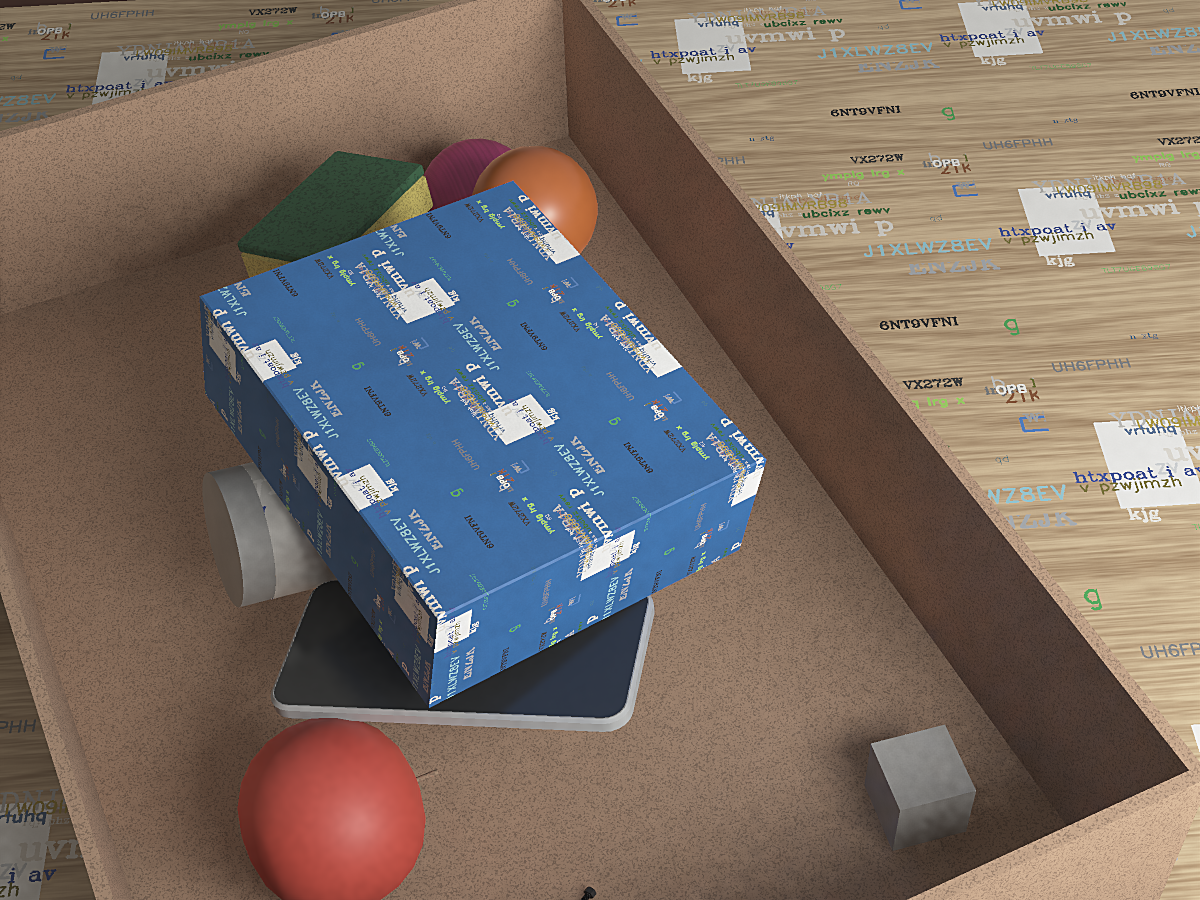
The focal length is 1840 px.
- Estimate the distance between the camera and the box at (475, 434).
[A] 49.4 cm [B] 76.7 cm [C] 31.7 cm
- B
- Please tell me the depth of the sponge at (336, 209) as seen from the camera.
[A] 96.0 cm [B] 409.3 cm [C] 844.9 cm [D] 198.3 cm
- A
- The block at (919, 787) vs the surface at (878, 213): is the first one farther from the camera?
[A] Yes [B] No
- B
